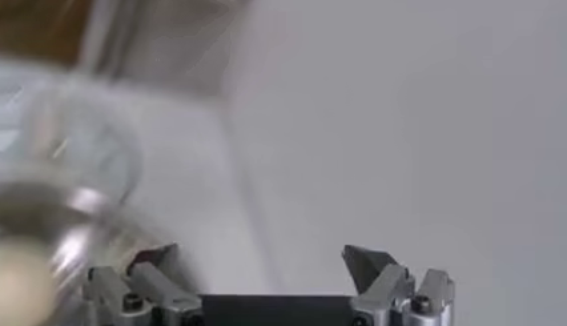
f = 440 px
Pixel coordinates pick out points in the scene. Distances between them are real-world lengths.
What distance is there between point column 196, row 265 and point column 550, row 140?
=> 0.448 meters
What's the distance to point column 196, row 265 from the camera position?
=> 0.615 meters
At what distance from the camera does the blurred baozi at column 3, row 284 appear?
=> 0.333 meters
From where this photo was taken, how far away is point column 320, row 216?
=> 0.627 meters
